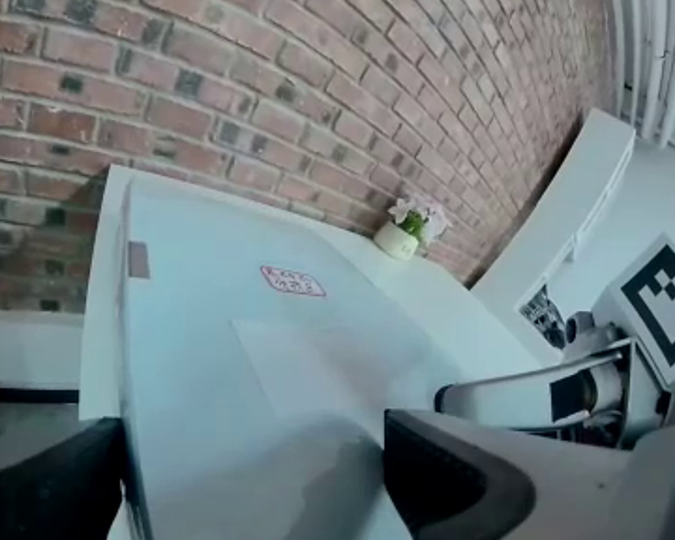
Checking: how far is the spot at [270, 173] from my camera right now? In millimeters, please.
roughly 560 millimeters
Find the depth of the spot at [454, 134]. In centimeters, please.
roughly 81.9 centimeters
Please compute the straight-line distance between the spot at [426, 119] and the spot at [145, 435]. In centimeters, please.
roughly 84.1 centimeters
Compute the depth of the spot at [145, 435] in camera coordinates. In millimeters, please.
roughly 62 millimeters
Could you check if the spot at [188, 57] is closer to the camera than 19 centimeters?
no
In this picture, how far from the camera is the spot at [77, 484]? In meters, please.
roughly 0.041 meters
